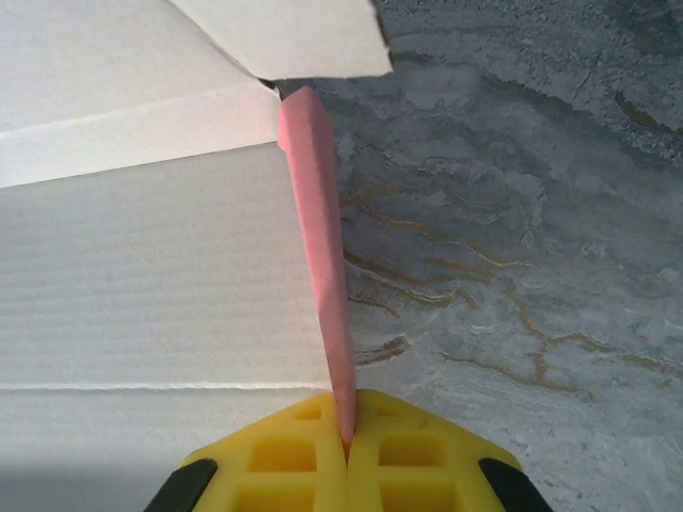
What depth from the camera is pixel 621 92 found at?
130mm

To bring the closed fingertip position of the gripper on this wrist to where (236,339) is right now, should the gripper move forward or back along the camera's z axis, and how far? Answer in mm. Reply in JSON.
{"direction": "forward", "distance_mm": 29}

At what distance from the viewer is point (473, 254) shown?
0.136 metres

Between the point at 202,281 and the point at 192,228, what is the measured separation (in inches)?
0.63

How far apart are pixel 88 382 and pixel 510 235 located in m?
0.148

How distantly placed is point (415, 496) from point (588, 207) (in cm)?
11.0

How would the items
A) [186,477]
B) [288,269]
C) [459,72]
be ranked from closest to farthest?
[186,477]
[288,269]
[459,72]

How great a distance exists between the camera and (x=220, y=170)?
0.123m

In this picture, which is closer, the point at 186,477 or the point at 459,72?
the point at 186,477

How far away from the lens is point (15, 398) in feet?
0.478

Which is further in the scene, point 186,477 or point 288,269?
point 288,269

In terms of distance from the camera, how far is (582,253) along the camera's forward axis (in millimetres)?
131

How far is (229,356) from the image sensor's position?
12.4 centimetres

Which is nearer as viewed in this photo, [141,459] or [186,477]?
[186,477]

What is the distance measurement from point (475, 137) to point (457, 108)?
12 millimetres

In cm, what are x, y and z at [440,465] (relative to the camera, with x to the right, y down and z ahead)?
(1.5, 3.3, 6.6)

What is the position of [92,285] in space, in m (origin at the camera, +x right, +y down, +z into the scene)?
(-0.082, 0.009, 0.135)

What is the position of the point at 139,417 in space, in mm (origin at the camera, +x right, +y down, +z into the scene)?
(-66, 52, 134)

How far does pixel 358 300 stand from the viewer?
14.2 centimetres

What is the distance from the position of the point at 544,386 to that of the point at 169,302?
121mm

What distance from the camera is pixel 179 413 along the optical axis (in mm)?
130

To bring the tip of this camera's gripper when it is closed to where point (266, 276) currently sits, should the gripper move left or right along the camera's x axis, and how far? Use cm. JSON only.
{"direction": "left", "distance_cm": 2.3}

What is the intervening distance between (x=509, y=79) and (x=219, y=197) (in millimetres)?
101

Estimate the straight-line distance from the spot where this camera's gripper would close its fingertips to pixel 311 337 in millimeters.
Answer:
28

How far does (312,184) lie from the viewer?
0.232 ft

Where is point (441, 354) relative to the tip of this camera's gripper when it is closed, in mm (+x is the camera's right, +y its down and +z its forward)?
(31, -3, 44)

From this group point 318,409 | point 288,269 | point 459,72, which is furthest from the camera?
point 459,72
